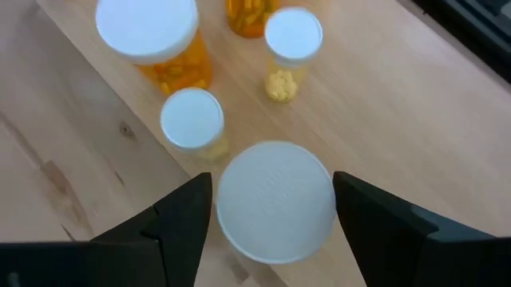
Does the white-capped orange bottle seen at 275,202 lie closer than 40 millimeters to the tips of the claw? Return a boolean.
True

